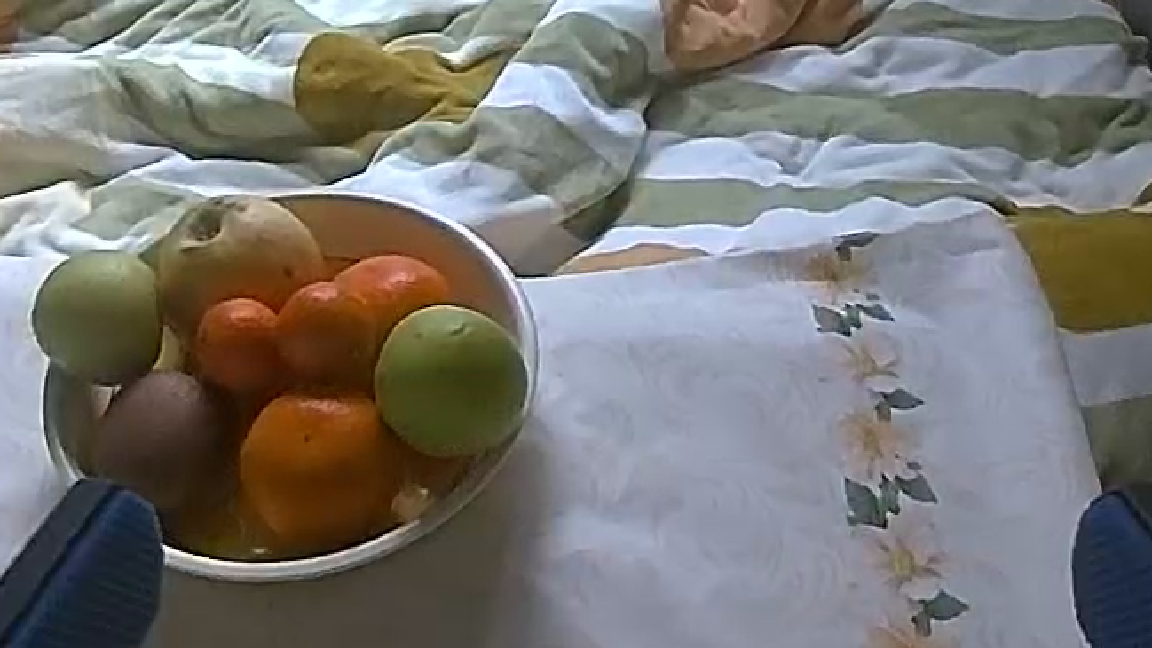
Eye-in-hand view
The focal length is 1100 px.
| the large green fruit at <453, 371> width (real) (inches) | 2.1 |
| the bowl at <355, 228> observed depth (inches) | 19.2 |
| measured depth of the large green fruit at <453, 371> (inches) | 14.4 |
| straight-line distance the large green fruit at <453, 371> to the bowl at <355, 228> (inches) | 5.7 |
